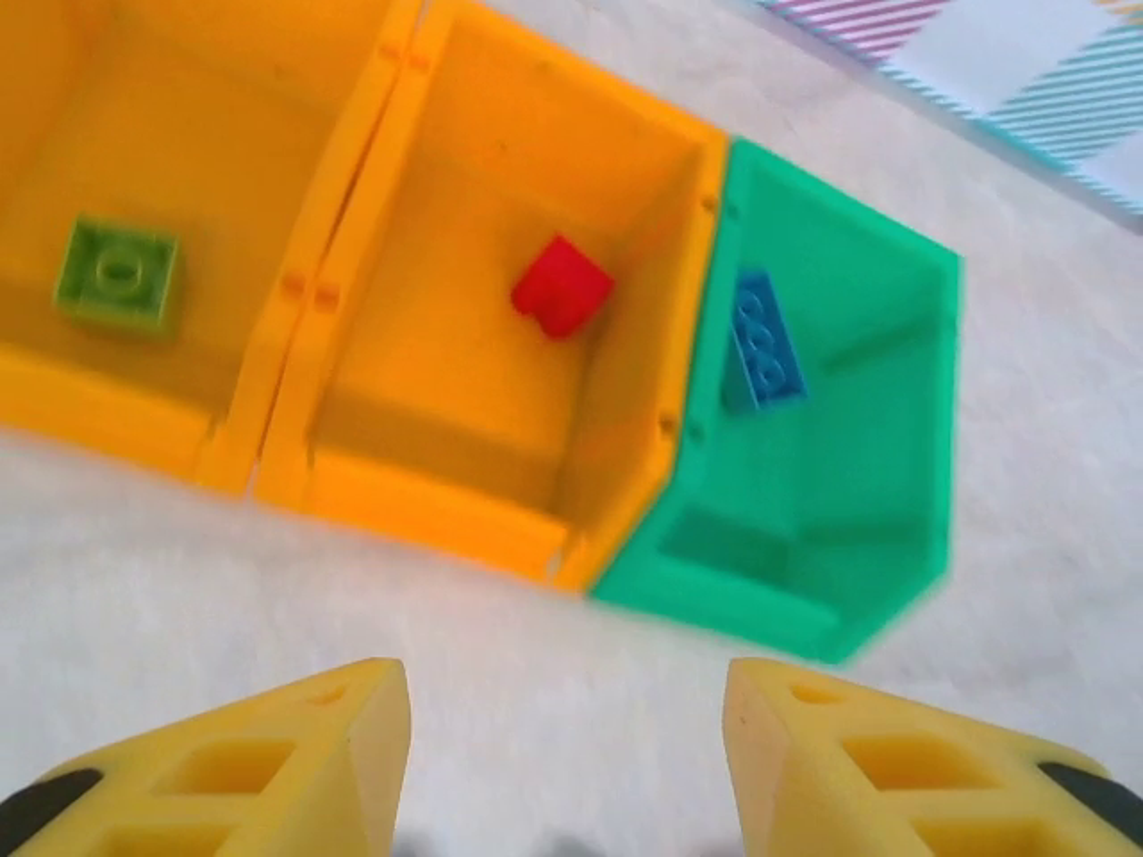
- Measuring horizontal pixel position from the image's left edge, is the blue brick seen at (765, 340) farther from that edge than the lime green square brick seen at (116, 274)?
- yes
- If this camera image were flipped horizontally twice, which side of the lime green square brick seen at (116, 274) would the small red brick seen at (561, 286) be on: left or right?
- right
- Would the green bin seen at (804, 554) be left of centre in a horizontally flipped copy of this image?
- yes
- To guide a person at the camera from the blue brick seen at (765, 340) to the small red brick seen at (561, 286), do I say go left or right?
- left
